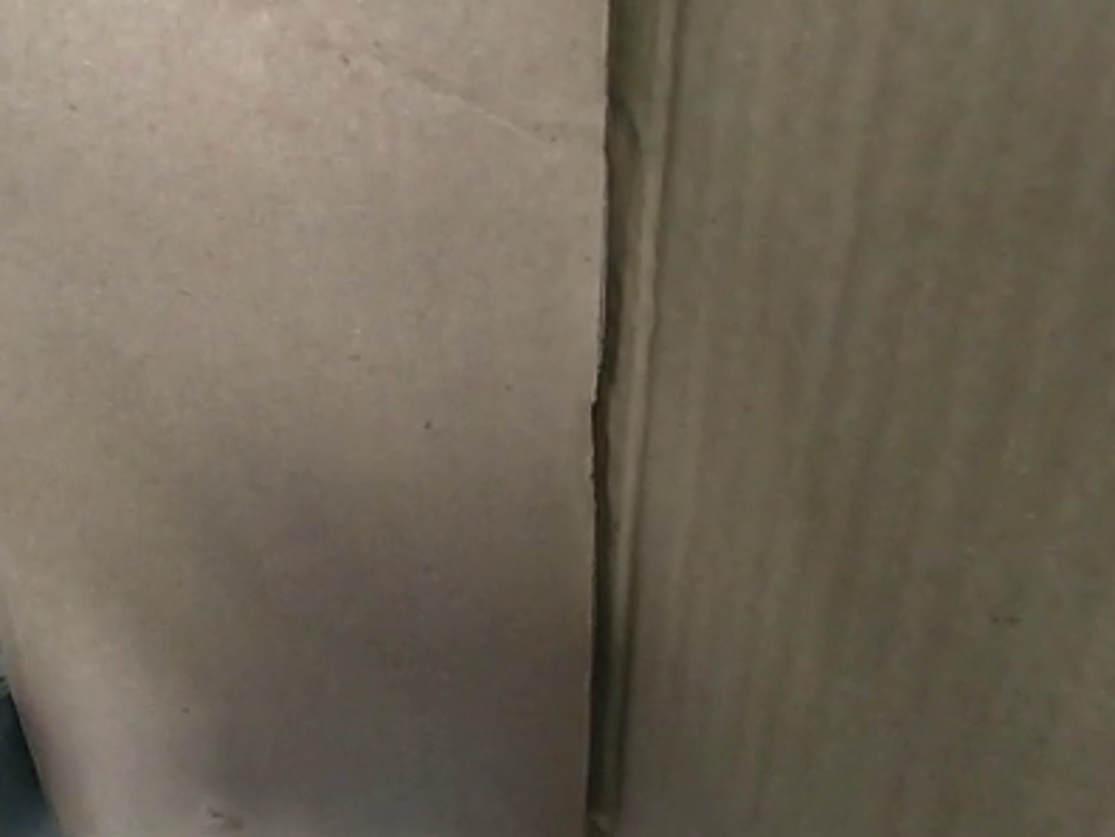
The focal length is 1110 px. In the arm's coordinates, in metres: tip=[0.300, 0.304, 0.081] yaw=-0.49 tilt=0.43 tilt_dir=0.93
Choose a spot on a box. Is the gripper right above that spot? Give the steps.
Box: pixel (156, 29)
Spot straight below the gripper: (428, 629)
Error right in the image ≈ -0.020 m
Error up in the image ≈ 0.078 m
Image right, in the arm's axes = (cos(yaw), sin(yaw)) = (cos(-0.49), sin(-0.49)) = (0.882, -0.471)
Image up, in the arm's axes = (-sin(yaw), cos(yaw)) = (0.471, 0.882)
Move = error right · image right + error up · image up = -0.020 · (0.882, -0.471) + 0.078 · (0.471, 0.882) = (0.019, 0.078) m
New position = tip + move = (0.300, 0.304) + (0.019, 0.078) = (0.319, 0.382) m
Length of the move = √(0.019² + 0.078²) = 0.080 m
Lined up (within 0.02 m)? 0.080 ≥ 0.02, so no
